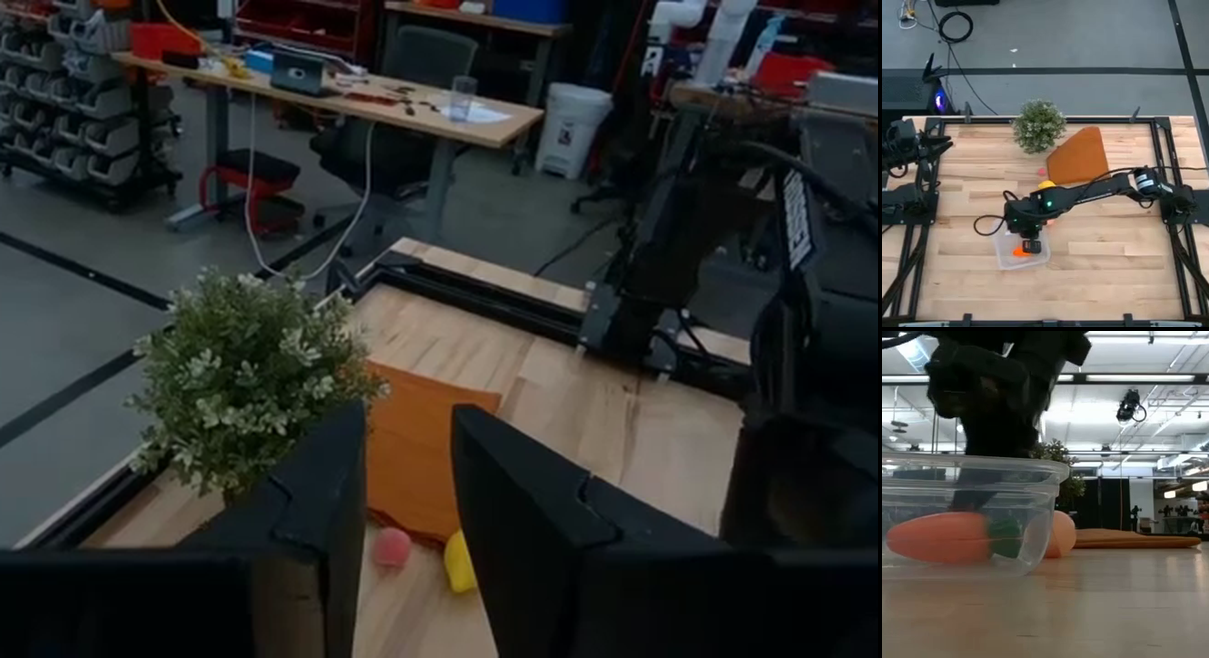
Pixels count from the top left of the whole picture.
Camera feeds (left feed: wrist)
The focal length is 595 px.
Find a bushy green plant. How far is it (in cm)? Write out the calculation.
Location: (247, 374)
Endpoints: (140, 440), (340, 297)
Size in the image = √((340 - 140)² + (440 - 297)²) = 246 px
Real size ≈ 18.1 cm
Depth = focal length · real size / size in the image = 595 · 18.1 / 246 = 43.8 cm
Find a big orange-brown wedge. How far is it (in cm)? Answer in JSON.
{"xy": [420, 448], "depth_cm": 60.6}
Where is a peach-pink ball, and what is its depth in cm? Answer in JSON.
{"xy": [391, 546], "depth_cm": 48.9}
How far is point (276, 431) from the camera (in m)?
0.392
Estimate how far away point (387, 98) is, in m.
2.581
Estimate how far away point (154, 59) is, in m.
2.743
